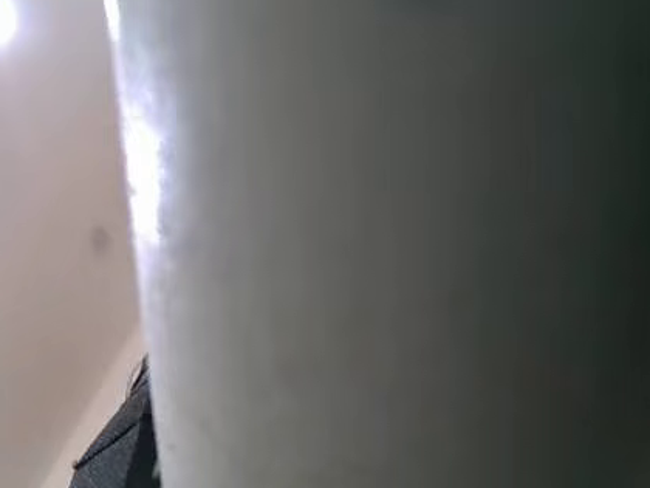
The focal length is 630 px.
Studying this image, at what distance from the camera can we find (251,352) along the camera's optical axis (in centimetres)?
5.1

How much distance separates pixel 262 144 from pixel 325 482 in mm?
29

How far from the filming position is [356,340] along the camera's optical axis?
0.160 feet

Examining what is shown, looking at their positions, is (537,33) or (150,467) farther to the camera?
(150,467)

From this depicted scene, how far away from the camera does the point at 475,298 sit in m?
0.048

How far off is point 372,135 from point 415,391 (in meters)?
0.020

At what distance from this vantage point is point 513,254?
0.047 metres

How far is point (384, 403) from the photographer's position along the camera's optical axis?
50 millimetres

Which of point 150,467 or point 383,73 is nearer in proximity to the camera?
point 383,73

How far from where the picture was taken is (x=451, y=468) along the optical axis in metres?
0.052

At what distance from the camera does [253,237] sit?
48 millimetres

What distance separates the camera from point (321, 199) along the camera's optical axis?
0.151 ft

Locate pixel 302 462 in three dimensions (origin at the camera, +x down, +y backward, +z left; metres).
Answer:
(0.019, -0.054, 0.002)

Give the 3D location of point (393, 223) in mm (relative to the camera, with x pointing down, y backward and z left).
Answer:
(-1, -46, -5)

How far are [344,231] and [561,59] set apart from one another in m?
0.019

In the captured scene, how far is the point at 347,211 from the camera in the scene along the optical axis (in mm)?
46

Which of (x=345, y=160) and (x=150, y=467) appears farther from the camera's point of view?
(x=150, y=467)

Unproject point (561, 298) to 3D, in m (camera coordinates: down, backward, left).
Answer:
(0.004, -0.049, -0.018)
